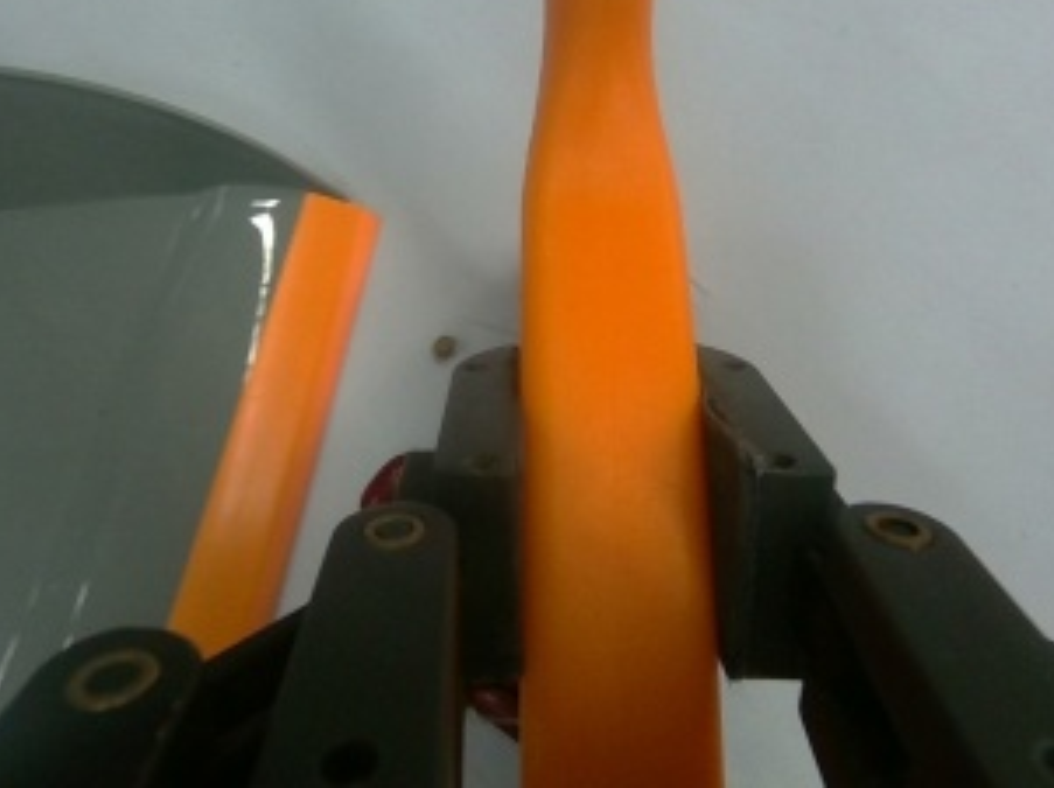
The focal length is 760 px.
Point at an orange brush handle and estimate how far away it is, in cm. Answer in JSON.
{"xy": [618, 590], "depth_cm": 8.2}
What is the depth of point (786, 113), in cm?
19.0
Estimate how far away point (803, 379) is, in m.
0.167
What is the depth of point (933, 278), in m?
0.176
